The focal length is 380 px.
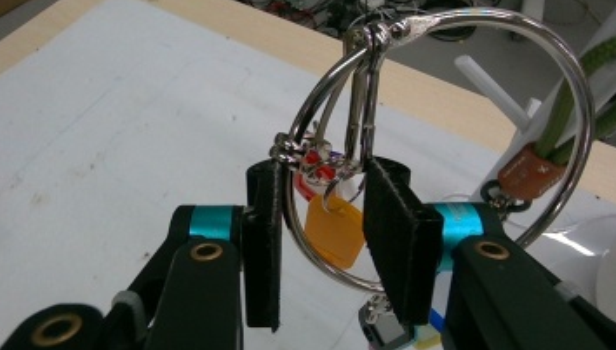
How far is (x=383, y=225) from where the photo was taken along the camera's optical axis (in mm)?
94

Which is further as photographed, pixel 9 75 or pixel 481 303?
pixel 9 75

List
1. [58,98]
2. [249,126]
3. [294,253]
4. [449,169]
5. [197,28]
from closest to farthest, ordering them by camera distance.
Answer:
[294,253], [449,169], [249,126], [58,98], [197,28]

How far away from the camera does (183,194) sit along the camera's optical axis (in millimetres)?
336

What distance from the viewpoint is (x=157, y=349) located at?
48mm

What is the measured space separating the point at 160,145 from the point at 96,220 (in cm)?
9.1

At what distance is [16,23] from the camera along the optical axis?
150.8 centimetres

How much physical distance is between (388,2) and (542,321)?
155.3 cm

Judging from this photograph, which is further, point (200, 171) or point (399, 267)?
point (200, 171)

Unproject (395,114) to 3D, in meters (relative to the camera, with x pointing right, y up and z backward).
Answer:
(0.086, 0.060, -0.379)

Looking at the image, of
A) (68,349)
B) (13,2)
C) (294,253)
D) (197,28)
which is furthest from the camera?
(13,2)

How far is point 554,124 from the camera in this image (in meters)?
0.170

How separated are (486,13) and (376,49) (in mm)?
29

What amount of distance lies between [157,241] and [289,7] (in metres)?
1.333

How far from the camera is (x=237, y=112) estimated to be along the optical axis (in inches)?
15.09

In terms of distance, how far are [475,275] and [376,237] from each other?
0.038 meters

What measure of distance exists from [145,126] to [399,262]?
0.353m

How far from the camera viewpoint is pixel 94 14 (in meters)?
0.471

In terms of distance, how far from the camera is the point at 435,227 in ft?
0.252

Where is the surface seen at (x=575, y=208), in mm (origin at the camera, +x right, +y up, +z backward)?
(220, -27, -324)

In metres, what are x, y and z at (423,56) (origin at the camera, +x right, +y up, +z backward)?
(0.392, 0.404, -1.313)

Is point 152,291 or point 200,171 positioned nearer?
point 152,291

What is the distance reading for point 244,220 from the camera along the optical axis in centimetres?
7.8
